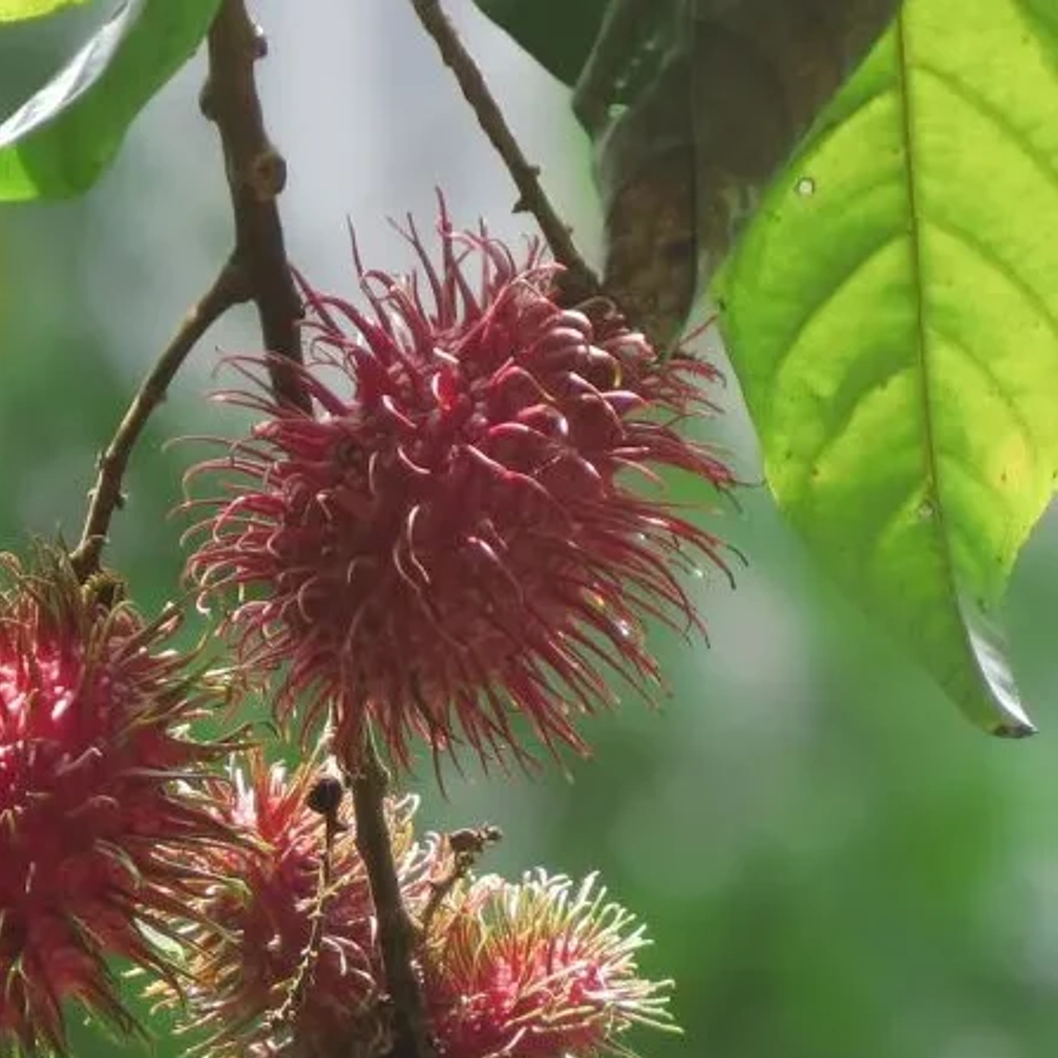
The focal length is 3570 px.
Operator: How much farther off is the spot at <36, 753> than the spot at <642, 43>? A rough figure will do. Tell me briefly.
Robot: Something like 6 cm.
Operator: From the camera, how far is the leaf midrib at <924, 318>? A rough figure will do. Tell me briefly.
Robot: Estimated at 41 cm.
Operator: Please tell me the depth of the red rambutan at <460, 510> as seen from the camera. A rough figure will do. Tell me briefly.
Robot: Looks like 39 cm.
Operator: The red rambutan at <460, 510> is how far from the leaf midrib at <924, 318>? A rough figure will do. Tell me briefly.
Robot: About 6 cm apart.
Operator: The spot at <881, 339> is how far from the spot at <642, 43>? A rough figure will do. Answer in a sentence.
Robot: The distance is about 8 cm.
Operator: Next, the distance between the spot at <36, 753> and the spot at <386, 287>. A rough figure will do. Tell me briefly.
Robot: approx 7 cm
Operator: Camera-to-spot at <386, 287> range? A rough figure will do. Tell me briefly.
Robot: Close to 40 cm.
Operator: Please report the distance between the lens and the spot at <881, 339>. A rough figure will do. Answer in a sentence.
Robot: The depth is 41 cm.
